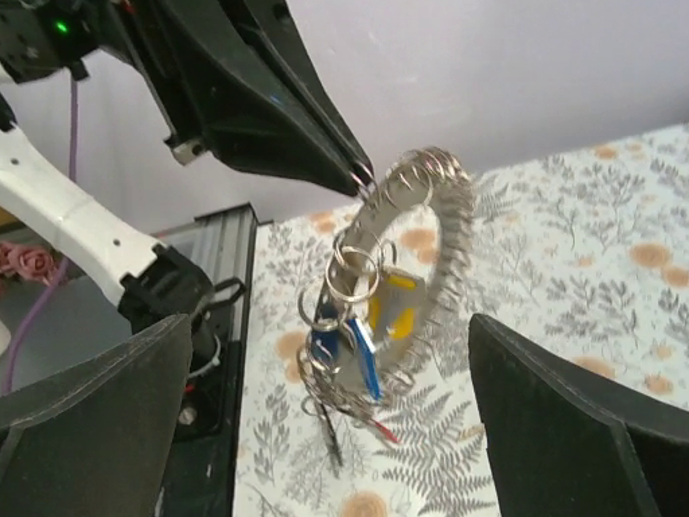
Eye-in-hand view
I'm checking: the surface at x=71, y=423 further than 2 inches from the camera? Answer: Yes
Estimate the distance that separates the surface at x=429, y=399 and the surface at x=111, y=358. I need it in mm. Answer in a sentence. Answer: The distance of the surface at x=429, y=399 from the surface at x=111, y=358 is about 429 millimetres.
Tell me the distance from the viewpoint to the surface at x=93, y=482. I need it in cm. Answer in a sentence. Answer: From where the picture was taken, the surface at x=93, y=482 is about 8.8 centimetres away.
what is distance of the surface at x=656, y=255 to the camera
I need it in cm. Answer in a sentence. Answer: From where the picture was taken, the surface at x=656, y=255 is about 57.6 centimetres away.
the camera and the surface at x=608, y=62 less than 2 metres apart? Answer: Yes
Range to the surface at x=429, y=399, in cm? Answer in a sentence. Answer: The surface at x=429, y=399 lies at roughly 50.0 centimetres from the camera.
